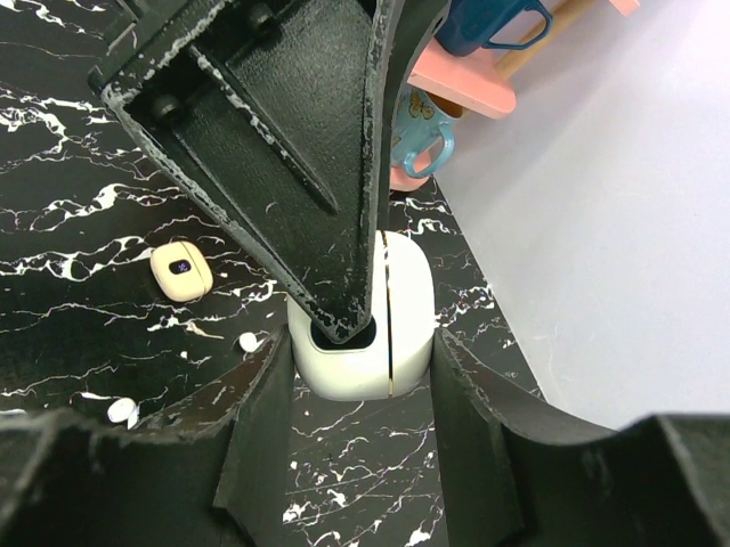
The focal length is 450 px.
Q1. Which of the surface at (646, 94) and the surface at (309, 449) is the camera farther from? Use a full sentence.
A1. Of the surface at (646, 94) and the surface at (309, 449), the camera is farther from the surface at (646, 94).

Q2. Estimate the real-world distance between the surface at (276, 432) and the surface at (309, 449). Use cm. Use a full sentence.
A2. The surface at (276, 432) and the surface at (309, 449) are 33.0 centimetres apart.

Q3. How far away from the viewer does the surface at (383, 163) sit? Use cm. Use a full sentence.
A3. The surface at (383, 163) lies at roughly 13.1 centimetres from the camera.

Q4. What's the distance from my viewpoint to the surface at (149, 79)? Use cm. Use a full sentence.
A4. Measured from the camera, the surface at (149, 79) is 9.6 centimetres away.

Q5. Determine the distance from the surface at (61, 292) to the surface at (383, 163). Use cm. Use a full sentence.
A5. Measured in 3D, the distance from the surface at (61, 292) to the surface at (383, 163) is 32.1 centimetres.

